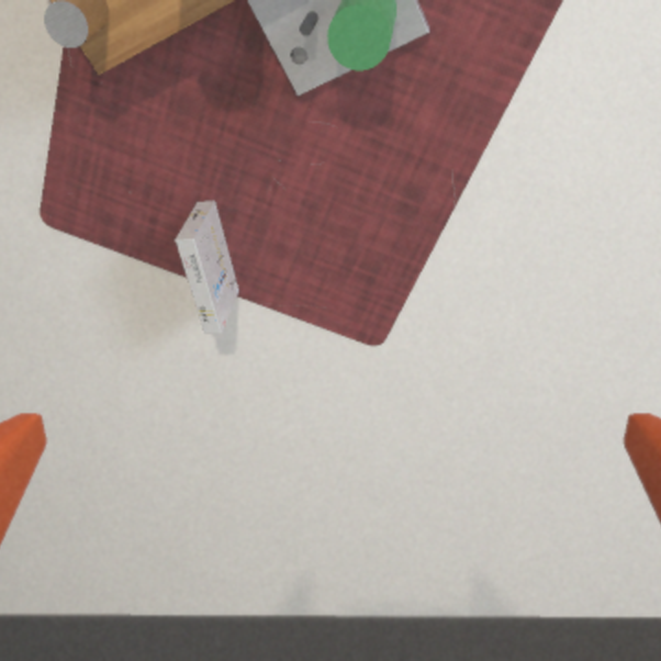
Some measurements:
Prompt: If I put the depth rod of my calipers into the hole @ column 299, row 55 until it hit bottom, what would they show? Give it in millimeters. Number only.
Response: 9

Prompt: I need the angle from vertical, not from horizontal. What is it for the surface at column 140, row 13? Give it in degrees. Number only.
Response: 90

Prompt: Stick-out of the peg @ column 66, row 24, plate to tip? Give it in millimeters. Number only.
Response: 31

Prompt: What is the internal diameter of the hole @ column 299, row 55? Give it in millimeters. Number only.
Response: 10

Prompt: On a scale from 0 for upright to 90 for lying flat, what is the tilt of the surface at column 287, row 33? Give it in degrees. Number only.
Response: 90

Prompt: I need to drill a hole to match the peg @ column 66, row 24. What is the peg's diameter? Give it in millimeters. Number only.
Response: 23

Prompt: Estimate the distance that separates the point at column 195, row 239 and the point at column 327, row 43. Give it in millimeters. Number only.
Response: 140

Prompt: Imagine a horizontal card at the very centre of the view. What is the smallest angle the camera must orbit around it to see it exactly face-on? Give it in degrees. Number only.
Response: 36

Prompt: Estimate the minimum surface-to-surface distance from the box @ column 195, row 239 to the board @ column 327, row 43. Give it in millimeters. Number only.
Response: 97

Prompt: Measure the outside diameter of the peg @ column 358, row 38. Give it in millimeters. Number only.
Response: 32

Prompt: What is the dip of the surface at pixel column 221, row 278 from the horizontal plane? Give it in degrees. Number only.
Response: 90

